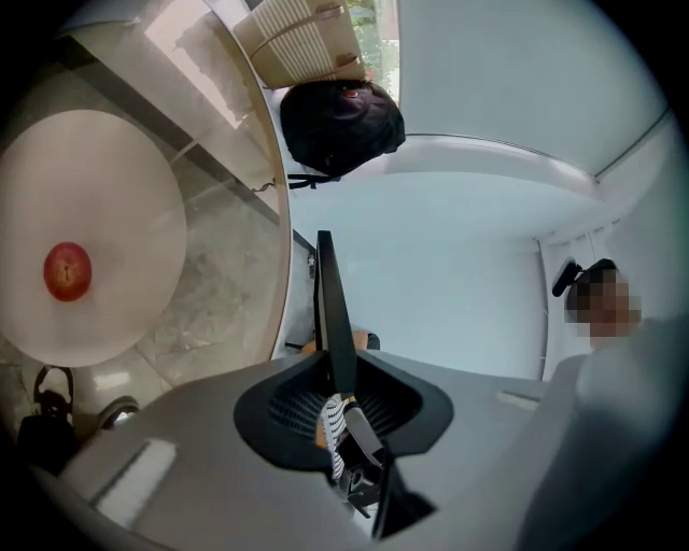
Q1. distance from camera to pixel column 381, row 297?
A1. 1493 mm

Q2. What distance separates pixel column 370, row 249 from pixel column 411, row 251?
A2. 400 mm

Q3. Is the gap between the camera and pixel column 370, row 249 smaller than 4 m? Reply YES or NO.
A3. YES

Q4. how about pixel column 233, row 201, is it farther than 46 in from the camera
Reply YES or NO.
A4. NO

